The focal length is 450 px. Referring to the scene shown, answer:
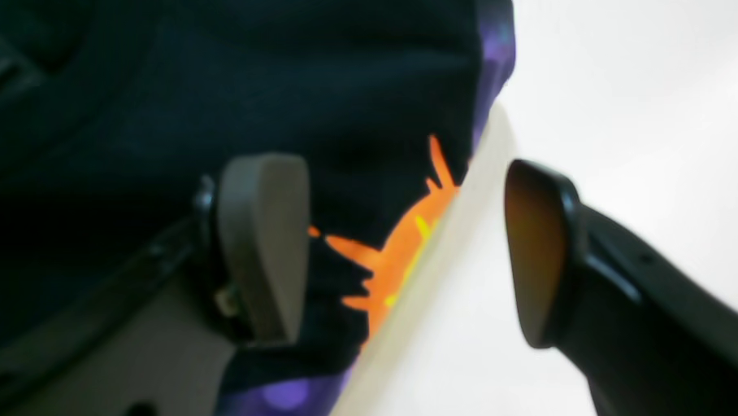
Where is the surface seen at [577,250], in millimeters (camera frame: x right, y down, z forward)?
(37, 7, 76)

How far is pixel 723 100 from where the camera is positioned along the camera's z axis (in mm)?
237

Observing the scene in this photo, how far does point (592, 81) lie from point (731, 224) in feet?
0.342

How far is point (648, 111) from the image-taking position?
9.07 inches

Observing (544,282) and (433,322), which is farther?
(433,322)

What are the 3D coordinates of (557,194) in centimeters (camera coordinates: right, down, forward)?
(3.5, -0.3, 8.1)

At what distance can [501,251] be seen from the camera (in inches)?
8.00

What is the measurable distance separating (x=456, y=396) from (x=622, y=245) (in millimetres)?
133

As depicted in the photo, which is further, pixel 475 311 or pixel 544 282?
pixel 475 311

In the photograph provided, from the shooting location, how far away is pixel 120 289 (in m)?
0.073

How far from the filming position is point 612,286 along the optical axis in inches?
2.71

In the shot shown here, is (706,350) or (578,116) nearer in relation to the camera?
(706,350)

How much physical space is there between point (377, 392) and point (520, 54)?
182mm

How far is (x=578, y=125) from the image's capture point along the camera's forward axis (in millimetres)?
224

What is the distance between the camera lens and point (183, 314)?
7.7 cm

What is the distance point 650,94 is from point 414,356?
0.621 ft

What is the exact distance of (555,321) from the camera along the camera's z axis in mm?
83

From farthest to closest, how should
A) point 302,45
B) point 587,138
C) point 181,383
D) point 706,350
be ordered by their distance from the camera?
point 587,138 > point 302,45 > point 181,383 > point 706,350

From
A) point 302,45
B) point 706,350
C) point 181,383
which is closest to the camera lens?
point 706,350

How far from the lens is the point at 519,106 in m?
0.224

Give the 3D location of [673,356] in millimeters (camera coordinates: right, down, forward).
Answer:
(42, 21, 57)

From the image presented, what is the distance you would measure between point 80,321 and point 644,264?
0.086m
